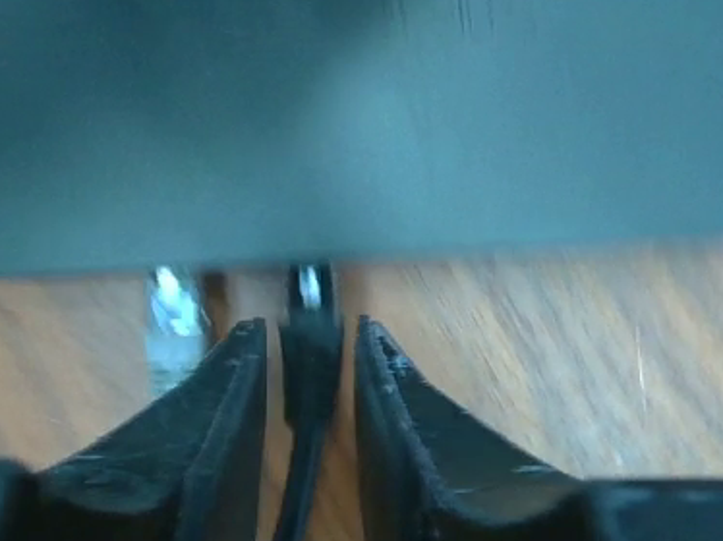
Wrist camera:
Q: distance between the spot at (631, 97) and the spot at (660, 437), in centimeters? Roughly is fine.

Roughly 7 centimeters in a straight line.

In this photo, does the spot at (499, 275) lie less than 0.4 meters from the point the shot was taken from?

yes

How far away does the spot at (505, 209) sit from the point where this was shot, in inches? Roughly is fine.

Close to 6 inches.

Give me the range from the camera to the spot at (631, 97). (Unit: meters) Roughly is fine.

0.15 meters.

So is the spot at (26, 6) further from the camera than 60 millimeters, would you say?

yes

